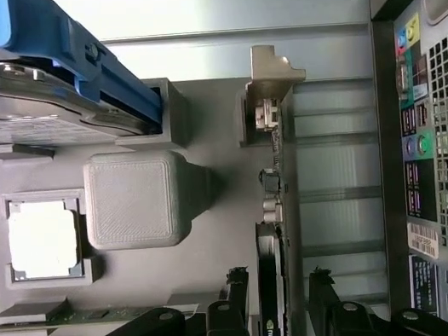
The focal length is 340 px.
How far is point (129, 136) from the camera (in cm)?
19.6
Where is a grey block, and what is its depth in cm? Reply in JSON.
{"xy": [130, 197], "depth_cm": 9.7}
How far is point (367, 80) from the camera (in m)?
0.24
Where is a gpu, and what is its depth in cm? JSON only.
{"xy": [271, 229], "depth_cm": 16.8}
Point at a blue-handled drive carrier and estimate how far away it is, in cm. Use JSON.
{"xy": [71, 50], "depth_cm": 9.2}
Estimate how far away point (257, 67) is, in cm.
11.7
